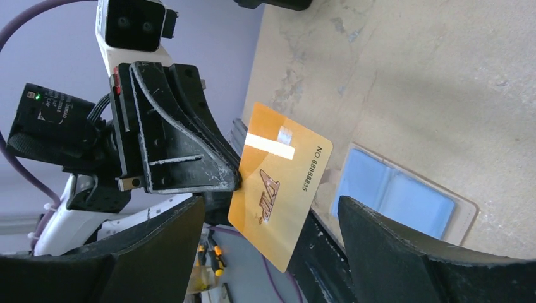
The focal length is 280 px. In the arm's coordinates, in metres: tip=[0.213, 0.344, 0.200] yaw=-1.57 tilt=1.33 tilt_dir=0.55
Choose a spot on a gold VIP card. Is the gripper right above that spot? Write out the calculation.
Gold VIP card: at (287, 151)
Spot straight below the gripper: (279, 203)
Gap right in the picture ≈ 0.013 m
Gap up in the picture ≈ 0.027 m
Picture right, in the arm's axes = (cos(yaw), sin(yaw)) = (cos(-1.57), sin(-1.57)) = (0.001, -1.000)
Picture up, in the arm's axes = (-sin(yaw), cos(yaw)) = (1.000, 0.001)
Move = gap right × picture right + gap up × picture up = 0.013 × (0.001, -1.000) + 0.027 × (1.000, 0.001) = (0.027, -0.013) m
Goal = tip + move = (0.213, 0.344) + (0.027, -0.013) = (0.240, 0.331) m
Length of the move = √(0.027² + (-0.013)²) = 0.030 m
Lined up (within 0.02 m)? 0.030 ≥ 0.02, so no
